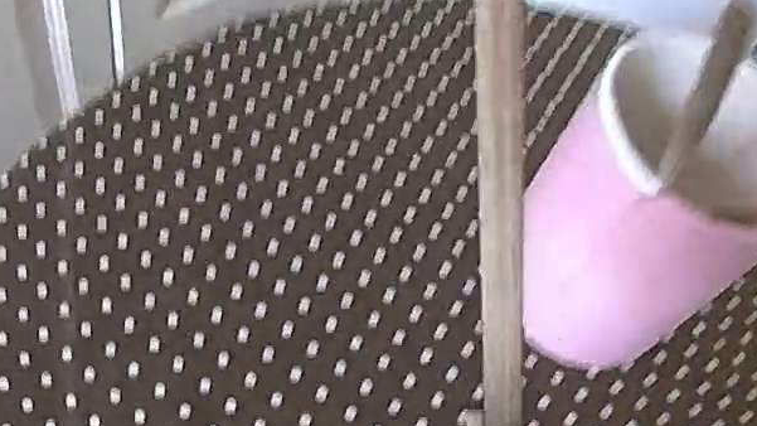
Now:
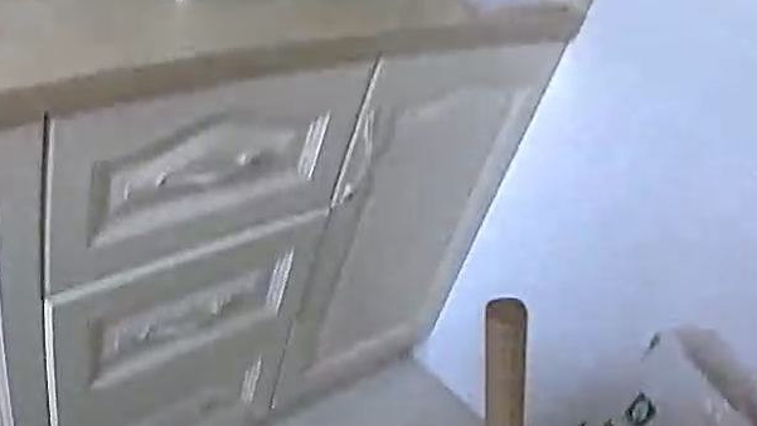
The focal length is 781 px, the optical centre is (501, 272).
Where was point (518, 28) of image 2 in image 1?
out of view
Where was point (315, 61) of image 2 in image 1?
out of view
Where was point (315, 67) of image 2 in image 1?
out of view
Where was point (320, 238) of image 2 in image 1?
out of view
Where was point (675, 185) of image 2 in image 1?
out of view
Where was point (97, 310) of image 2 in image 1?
out of view
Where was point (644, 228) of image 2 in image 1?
out of view
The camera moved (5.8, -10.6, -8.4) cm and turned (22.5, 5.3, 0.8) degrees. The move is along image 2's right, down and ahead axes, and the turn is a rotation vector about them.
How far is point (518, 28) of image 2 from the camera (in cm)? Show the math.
In image 1: out of view, so can't triangulate
Depth by eye ~ 104.4 cm
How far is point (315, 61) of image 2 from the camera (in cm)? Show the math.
In image 1: out of view, so can't triangulate
Depth by eye ~ 78.4 cm
